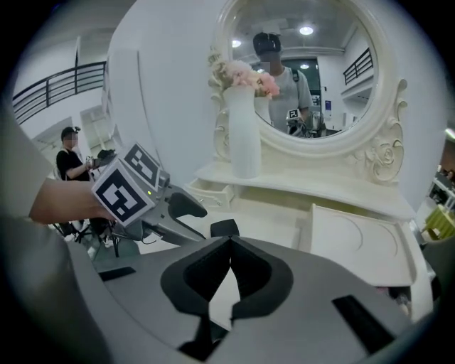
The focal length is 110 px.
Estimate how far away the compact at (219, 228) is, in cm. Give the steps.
Real size ≈ 6.6 cm
Edges: (210, 228), (237, 228)
Size in the image = 237 − 210 = 27 px
Distance = focal length × real size / size in the image = 110 × 6.6 / 27 = 26.9 cm
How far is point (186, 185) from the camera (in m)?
0.351
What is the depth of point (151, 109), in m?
0.576
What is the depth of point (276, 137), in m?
0.286
